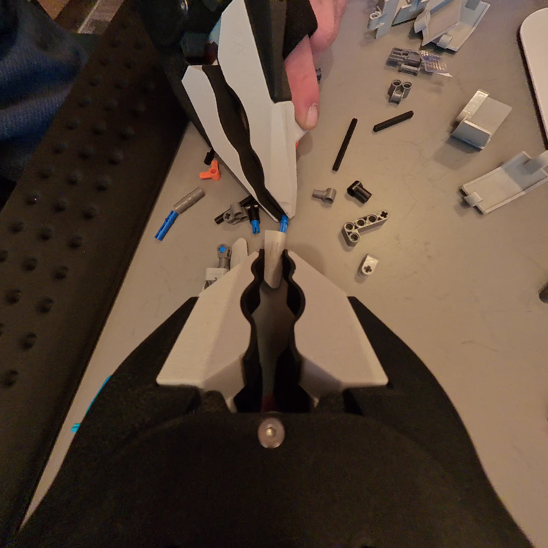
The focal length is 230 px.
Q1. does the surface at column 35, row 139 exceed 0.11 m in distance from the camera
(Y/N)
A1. Y

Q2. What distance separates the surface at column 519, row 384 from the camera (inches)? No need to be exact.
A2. That's 5 in.

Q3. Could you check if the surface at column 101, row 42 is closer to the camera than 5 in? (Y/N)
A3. N

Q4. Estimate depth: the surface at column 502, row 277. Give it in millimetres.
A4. It's about 143 mm away.

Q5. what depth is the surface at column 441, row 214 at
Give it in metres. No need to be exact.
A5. Maybe 0.16 m.

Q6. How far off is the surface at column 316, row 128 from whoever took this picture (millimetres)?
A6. It's roughly 182 mm from the lens.

